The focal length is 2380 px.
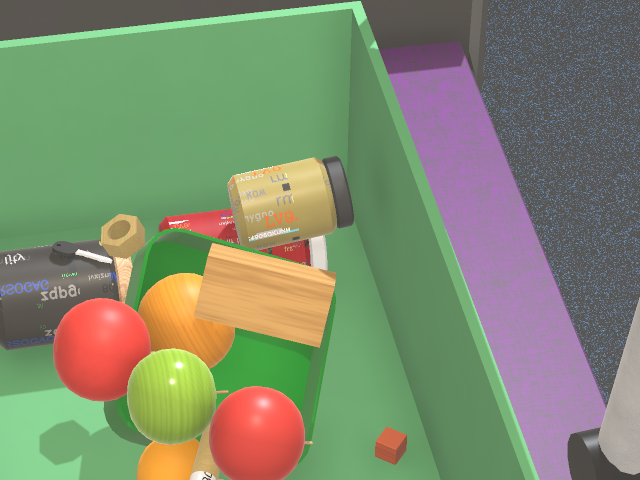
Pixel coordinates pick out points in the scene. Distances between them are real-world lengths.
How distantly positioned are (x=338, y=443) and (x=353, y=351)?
11.1 cm

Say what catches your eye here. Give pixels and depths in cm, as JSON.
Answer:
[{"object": "block", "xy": [390, 445], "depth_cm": 197.1}, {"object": "jar", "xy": [52, 289], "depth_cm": 202.3}]

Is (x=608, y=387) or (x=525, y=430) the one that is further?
(x=608, y=387)

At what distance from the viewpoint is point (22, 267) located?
202.9cm

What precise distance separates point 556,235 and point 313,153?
41.06 inches

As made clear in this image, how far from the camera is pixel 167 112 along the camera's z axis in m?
2.124

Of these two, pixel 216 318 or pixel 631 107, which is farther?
pixel 631 107

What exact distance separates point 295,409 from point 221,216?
1.043 ft

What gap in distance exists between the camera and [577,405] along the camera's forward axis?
2.040 meters

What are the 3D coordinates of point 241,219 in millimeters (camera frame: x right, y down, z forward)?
(-67, -17, 2019)

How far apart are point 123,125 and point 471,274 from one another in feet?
1.123

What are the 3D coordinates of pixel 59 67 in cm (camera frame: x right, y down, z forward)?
(-22.6, -15.0, 206.6)

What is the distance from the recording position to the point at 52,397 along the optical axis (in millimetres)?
2033

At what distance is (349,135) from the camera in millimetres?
2180

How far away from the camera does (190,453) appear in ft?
6.105

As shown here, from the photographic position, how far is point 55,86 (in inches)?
81.86

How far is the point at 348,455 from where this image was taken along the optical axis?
198.8 cm

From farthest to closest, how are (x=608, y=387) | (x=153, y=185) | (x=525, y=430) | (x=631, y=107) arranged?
(x=631, y=107) → (x=608, y=387) → (x=153, y=185) → (x=525, y=430)
